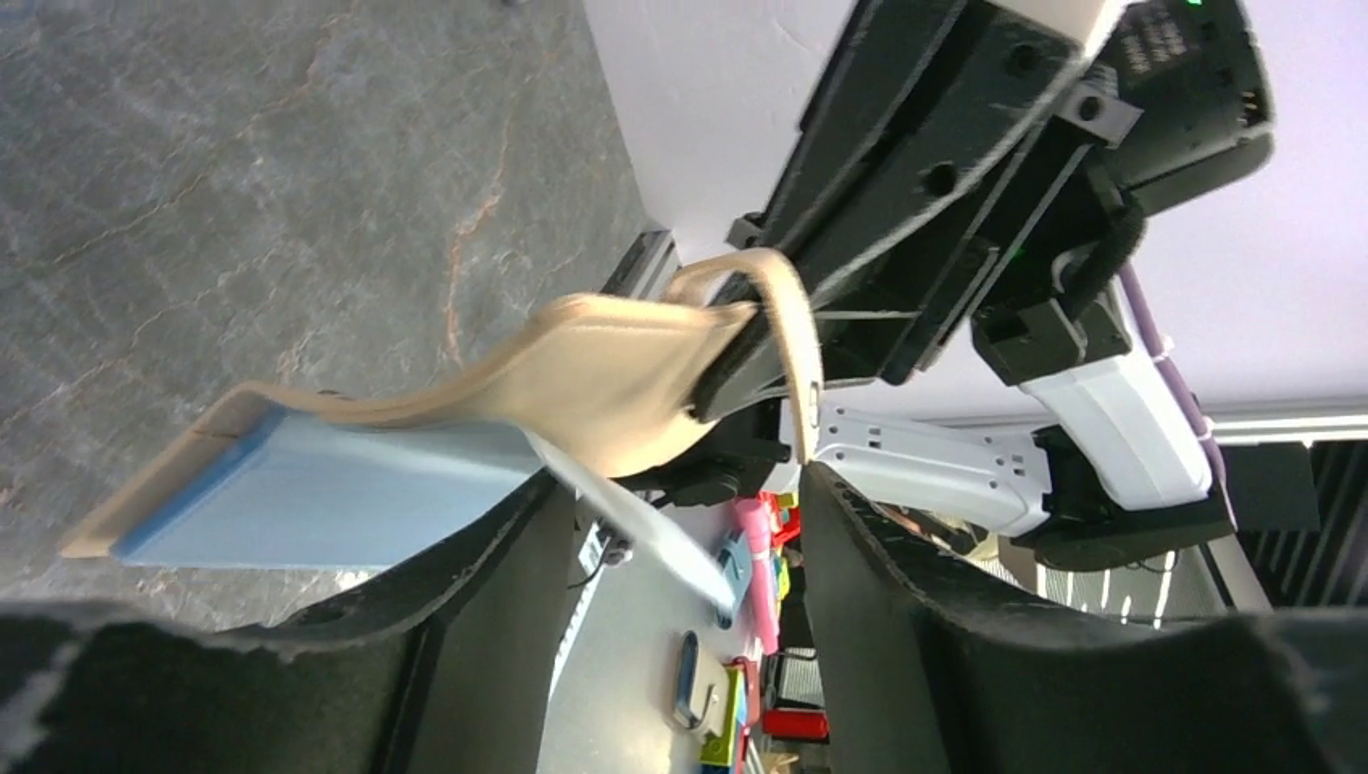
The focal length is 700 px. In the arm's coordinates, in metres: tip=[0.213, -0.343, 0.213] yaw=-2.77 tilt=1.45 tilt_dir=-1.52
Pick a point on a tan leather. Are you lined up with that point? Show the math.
Tan leather: at (591, 378)
Where the gripper would land if it went straight down: (88, 530)
Gap right in the picture ≈ -0.034 m, ignoring height (the point only appears right of the landing spot because of the viewpoint)
Gap up in the picture ≈ 0.011 m
Picture right, in the arm's axes = (cos(yaw), sin(yaw)) = (cos(-2.77), sin(-2.77)) = (-0.932, -0.363)
Picture up, in the arm's axes = (-sin(yaw), cos(yaw)) = (0.363, -0.932)
Move = gap right * picture right + gap up * picture up = -0.034 * (-0.932, -0.363) + 0.011 * (0.363, -0.932) = (0.036, 0.002) m
Target = tip + move = (0.213, -0.343) + (0.036, 0.002) = (0.249, -0.341) m
Length of the move = sqrt(0.036^2 + 0.002^2) = 0.036 m
Lined up (within 0.02 m)? 0.036 >= 0.02, so no
